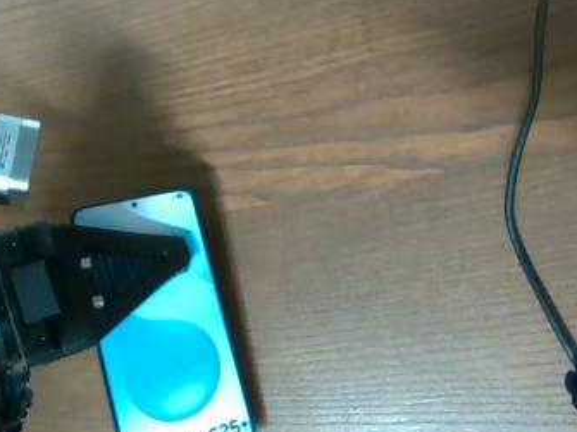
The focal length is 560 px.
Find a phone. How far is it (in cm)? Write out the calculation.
Location: (185, 424)
Edge pixels: (98, 352), (225, 323)
Apparent size = sqrt((225 - 98)**2 + (352 - 323)**2) = 130 px
Physical size ~ 7.8 cm
Depth = focal length * physical size / apparent size = 560 * 7.8 / 130 = 33.6 cm
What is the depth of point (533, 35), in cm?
31.6
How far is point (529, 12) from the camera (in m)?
0.319
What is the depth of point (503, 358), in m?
0.294
